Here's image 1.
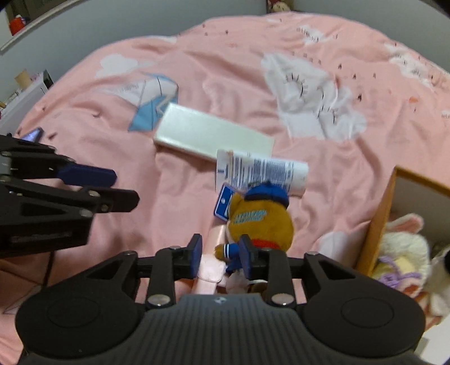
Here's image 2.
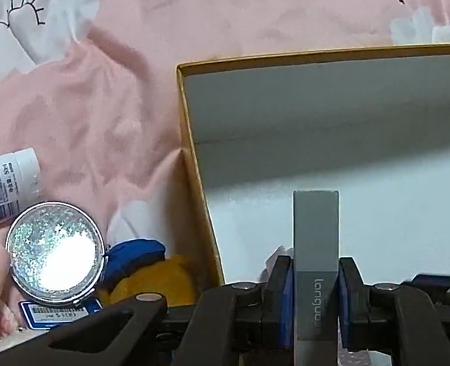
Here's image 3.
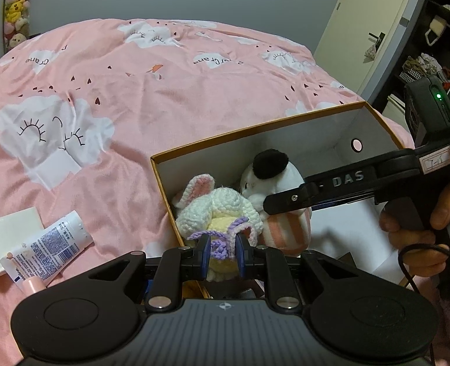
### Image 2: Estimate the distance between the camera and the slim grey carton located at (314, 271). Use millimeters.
Approximately 136 mm.

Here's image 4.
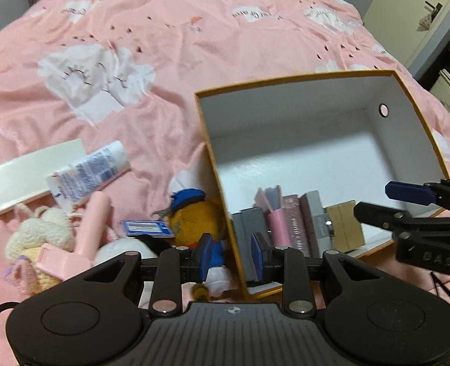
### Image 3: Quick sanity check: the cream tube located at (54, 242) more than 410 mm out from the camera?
No.

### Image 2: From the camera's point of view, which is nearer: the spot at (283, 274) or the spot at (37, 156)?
The spot at (283, 274).

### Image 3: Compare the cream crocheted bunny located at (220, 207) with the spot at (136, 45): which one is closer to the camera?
The cream crocheted bunny located at (220, 207).

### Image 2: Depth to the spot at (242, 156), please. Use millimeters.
Approximately 362 mm.

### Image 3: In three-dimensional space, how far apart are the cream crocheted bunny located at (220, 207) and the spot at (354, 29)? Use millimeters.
Approximately 2537 mm.

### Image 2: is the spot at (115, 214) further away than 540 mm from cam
No.

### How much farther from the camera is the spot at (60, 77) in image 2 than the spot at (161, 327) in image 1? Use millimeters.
295 mm.

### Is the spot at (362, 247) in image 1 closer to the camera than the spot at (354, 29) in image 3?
Yes.

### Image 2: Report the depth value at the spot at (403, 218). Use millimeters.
Approximately 352 mm.

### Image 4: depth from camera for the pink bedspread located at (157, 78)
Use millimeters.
Approximately 363 mm.

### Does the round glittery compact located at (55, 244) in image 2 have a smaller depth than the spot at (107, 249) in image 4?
No.

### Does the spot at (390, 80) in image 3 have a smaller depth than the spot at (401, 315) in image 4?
No.

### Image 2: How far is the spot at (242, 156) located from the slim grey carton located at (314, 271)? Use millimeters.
Approximately 232 mm.

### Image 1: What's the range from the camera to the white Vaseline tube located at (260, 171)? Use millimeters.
Approximately 253 mm.

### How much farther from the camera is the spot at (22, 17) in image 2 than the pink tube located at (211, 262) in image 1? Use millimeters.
179 mm.

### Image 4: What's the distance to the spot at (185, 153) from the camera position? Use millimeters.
Approximately 339 mm.

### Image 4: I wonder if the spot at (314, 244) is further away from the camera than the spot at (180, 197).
No.

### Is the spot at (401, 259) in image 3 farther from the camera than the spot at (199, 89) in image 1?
No.

